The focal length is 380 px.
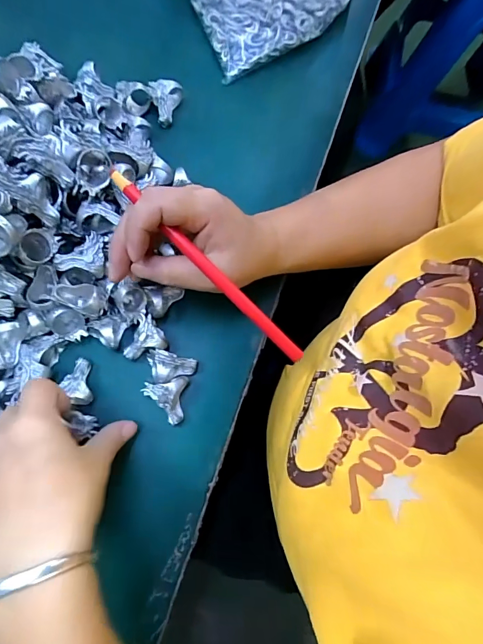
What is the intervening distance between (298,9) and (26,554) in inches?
18.63

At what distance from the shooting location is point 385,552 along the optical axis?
158mm

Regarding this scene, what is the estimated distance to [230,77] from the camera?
378 mm

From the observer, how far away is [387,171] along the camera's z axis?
338 millimetres

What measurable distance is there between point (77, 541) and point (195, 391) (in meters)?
0.15

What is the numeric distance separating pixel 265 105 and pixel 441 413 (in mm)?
331

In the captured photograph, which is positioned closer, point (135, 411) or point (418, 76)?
point (135, 411)

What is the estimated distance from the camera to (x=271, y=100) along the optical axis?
0.39m

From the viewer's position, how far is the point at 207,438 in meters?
0.30

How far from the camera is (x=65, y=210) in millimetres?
283

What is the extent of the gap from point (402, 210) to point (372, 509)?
22.6 centimetres

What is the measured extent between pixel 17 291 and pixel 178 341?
0.429ft

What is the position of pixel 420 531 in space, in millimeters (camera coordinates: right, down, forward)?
(67, 82, 156)

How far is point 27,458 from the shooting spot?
0.19 m

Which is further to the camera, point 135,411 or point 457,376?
point 135,411

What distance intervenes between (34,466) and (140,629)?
169 mm

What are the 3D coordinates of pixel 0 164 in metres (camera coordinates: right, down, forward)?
(-0.164, -0.105, 0.241)

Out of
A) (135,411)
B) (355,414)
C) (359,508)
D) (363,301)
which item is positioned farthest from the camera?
(135,411)

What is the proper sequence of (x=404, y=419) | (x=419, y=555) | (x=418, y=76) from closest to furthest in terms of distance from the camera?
1. (x=419, y=555)
2. (x=404, y=419)
3. (x=418, y=76)

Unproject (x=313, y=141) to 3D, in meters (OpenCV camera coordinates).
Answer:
(0.065, -0.174, 0.388)

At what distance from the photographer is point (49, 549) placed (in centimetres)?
17.0

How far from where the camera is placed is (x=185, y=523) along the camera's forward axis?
0.940ft

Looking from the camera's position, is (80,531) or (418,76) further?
(418,76)
